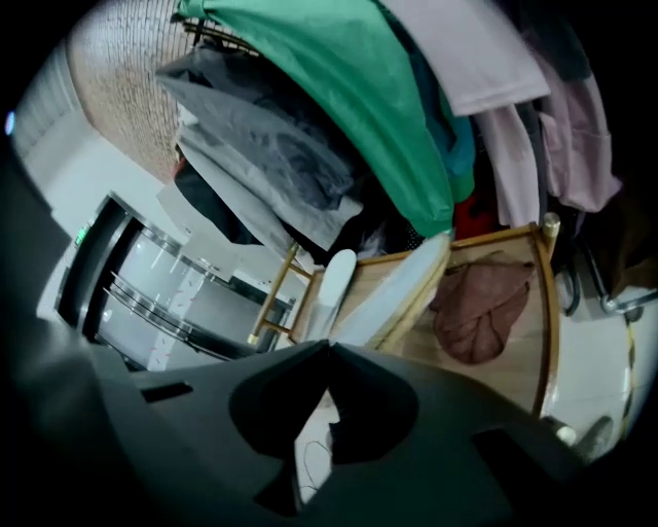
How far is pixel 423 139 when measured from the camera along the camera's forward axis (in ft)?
0.50

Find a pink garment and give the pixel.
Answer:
[484, 53]

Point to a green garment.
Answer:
[354,99]

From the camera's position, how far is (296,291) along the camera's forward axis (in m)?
1.70

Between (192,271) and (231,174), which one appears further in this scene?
(192,271)

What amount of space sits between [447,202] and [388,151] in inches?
5.81

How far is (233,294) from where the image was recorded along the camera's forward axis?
2.62 meters

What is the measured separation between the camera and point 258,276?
1.47 meters

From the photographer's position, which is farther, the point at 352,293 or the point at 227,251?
the point at 227,251

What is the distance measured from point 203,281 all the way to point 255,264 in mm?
2069

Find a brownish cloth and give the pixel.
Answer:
(484, 305)

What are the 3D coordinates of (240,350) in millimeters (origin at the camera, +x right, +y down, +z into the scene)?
(-2129, 2128, 3117)

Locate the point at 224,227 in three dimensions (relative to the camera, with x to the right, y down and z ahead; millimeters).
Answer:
(-422, -136, 551)

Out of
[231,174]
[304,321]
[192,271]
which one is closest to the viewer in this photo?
[231,174]

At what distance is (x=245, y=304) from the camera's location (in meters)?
2.72

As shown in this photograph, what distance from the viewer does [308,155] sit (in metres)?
0.21

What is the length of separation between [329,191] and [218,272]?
49.27 inches

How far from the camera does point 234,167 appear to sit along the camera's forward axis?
0.38m

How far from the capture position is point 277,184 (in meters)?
0.44

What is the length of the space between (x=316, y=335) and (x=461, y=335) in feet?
1.18
